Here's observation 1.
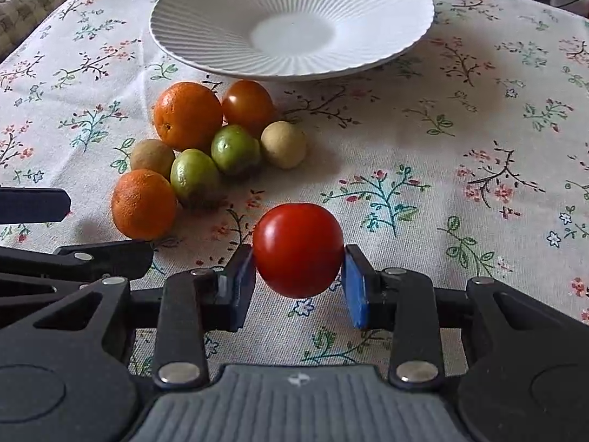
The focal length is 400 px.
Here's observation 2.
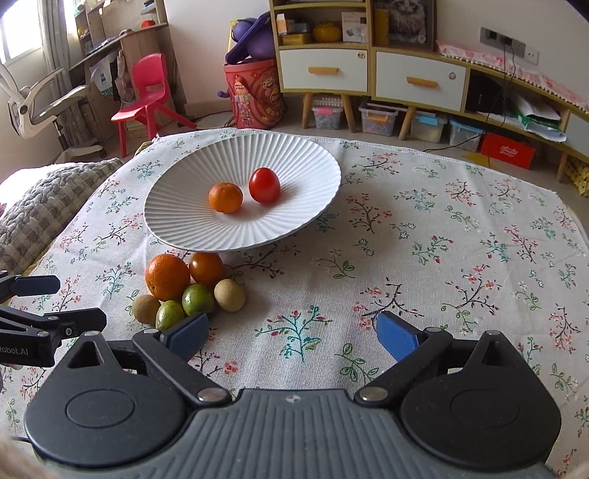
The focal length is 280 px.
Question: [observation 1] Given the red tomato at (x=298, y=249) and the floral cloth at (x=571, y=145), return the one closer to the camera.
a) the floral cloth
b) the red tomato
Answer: b

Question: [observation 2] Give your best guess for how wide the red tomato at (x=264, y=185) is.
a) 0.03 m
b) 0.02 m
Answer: a

